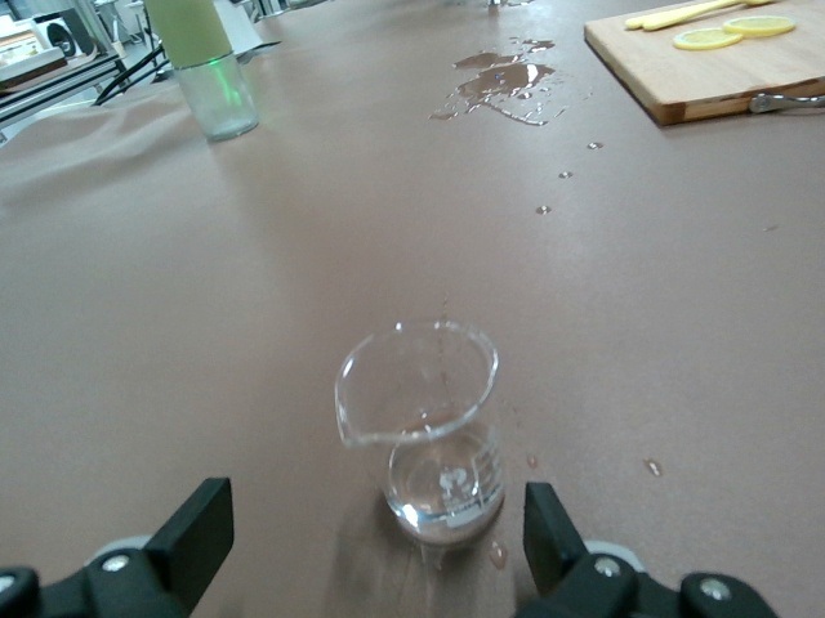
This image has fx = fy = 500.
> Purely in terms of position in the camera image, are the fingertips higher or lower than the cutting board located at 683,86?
Lower
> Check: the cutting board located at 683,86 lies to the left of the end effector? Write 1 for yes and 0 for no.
0
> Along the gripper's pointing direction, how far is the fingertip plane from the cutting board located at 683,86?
About 0.250 m
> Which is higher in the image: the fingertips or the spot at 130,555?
The fingertips
